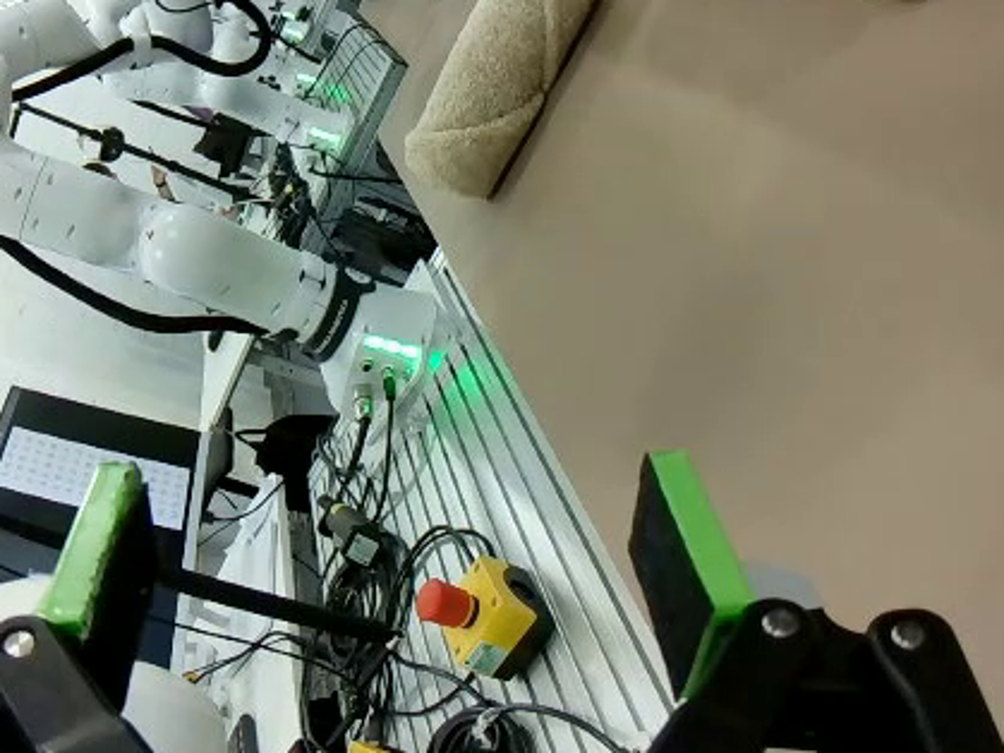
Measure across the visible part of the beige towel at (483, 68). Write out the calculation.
Physical size ≈ 8.7 cm
Opposite edges: (450, 51), (542, 99)
Size in the image = sqrt((542 - 450)^2 + (99 - 51)^2) = 104 px
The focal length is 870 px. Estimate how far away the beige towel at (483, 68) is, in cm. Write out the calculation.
Distance = focal length * physical size / size in the image = 870 * 8.7 / 104 = 72.8 cm
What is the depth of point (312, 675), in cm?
102.2
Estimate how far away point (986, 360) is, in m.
0.28
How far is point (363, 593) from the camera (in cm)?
100.0
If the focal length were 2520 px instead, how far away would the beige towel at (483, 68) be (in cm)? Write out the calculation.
Distance = focal length * physical size / size in the image = 2520 * 8.7 / 104 = 210.8 cm
